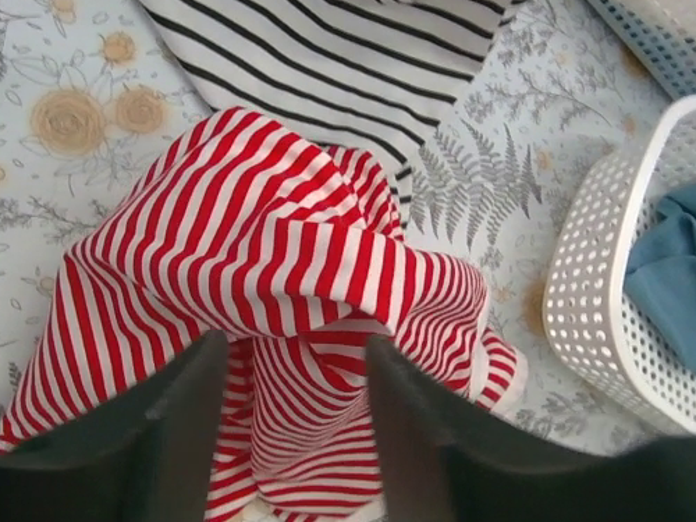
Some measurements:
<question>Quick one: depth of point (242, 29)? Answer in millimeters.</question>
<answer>340 mm</answer>
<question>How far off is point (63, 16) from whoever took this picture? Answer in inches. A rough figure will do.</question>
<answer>12 in</answer>
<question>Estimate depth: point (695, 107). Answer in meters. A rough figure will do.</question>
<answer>0.42 m</answer>
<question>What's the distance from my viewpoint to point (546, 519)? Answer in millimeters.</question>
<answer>53 mm</answer>
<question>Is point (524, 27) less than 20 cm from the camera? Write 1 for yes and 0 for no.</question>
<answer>0</answer>
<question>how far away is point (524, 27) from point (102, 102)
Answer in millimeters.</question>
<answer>348 mm</answer>
